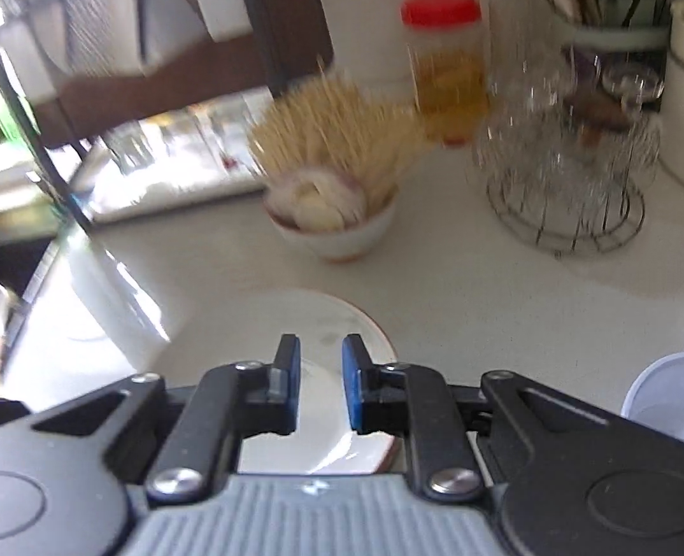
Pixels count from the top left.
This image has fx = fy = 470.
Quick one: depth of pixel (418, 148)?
39.8 centimeters.
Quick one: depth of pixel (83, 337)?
42.5 centimeters.
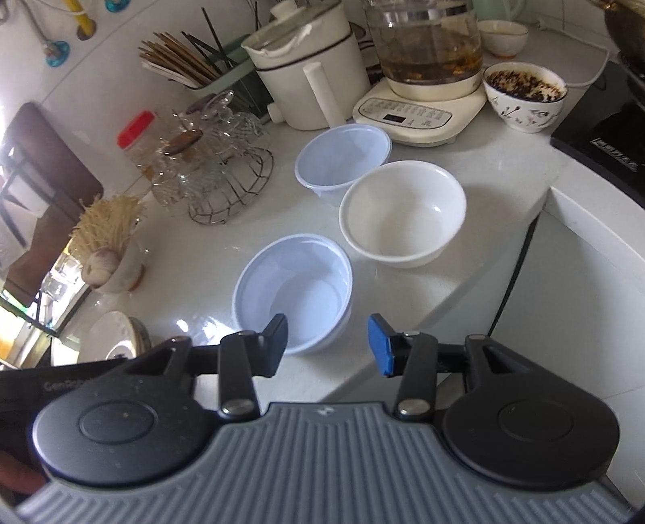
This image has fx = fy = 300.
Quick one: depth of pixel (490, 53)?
45.2 centimeters.
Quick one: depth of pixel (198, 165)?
36.2 centimeters.
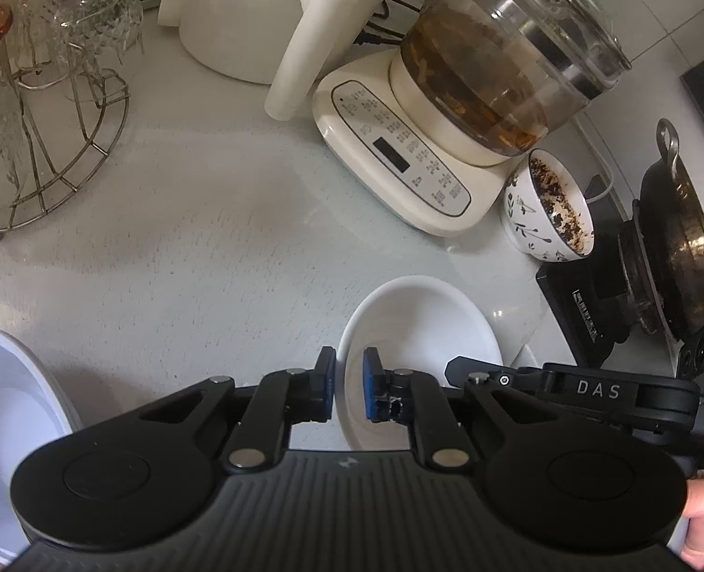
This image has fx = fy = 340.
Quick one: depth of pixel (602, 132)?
57.6 centimeters.
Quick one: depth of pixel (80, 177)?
16.5 centimeters.
